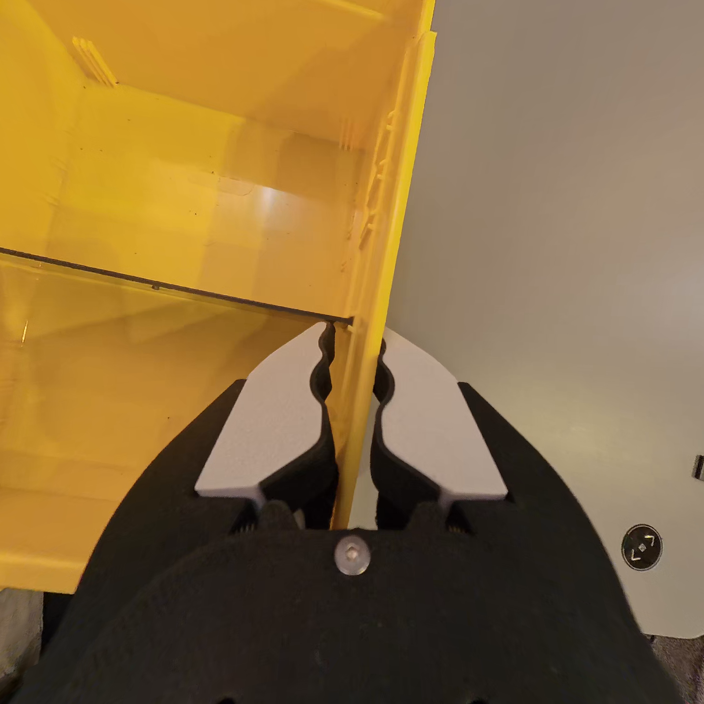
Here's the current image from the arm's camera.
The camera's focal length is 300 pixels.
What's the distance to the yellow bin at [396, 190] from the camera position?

Roughly 0.110 meters.

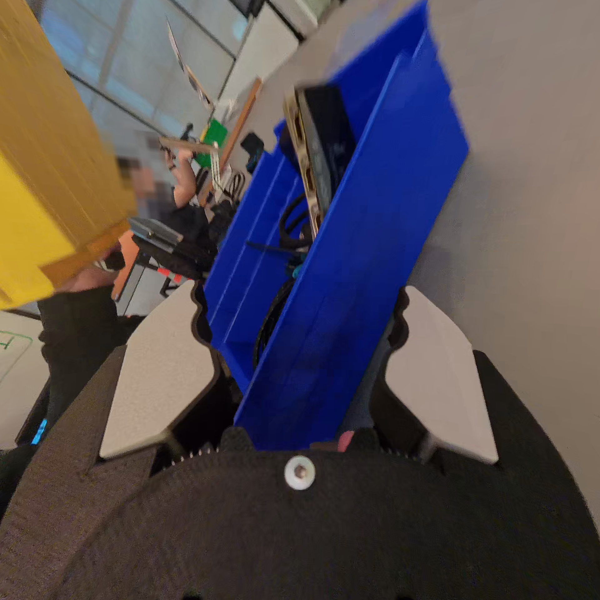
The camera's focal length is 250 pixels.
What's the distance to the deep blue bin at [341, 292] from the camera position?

Roughly 0.162 meters.

